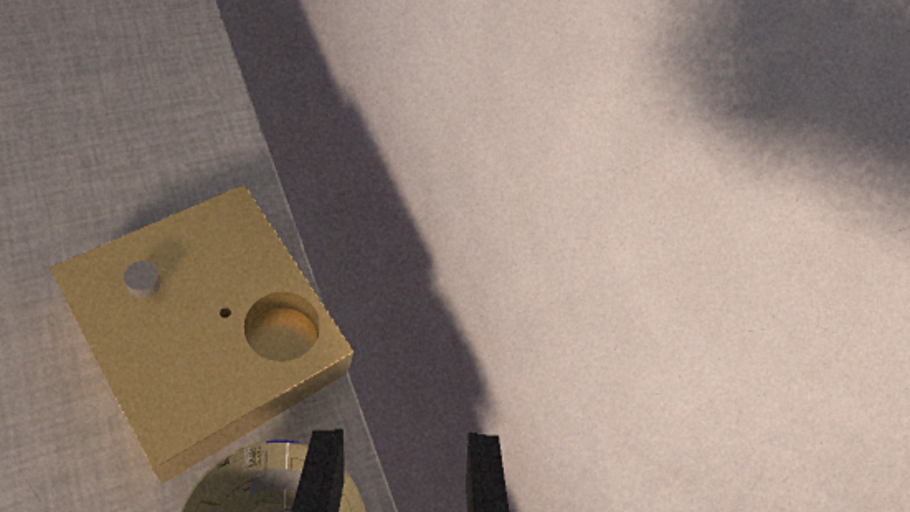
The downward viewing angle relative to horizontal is 59 deg.
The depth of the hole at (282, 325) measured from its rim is 2.6cm.
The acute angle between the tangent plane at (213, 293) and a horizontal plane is 0 deg.
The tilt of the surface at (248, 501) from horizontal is 45 deg.
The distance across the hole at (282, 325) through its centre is 4.6cm.
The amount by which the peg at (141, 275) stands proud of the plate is 1.1cm.
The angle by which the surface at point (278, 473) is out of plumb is 34 deg.
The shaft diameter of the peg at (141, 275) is 1.9cm.
